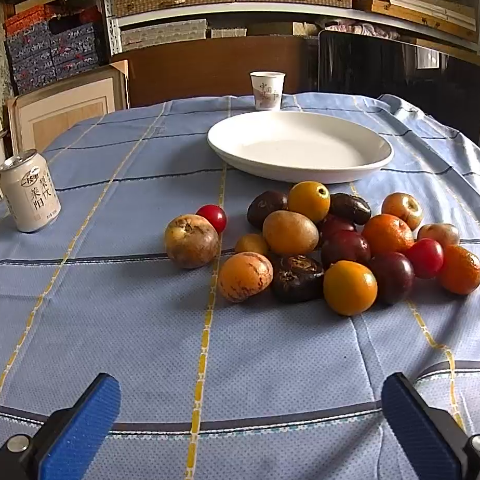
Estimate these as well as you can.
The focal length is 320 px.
If two balls were rolled at equal speed straight from the camera, one to the brown speckled fruit at [244, 275] and one to the small white paper cup at [267, 84], which object would be hit later, the brown speckled fruit at [244, 275] or the small white paper cup at [267, 84]?
A) the brown speckled fruit
B) the small white paper cup
Answer:
B
If the photo is rotated 90 degrees clockwise, which ends up farther left: the brown speckled fruit at [244, 275] or the small white paper cup at [267, 84]?
A) the brown speckled fruit
B) the small white paper cup
Answer:
A
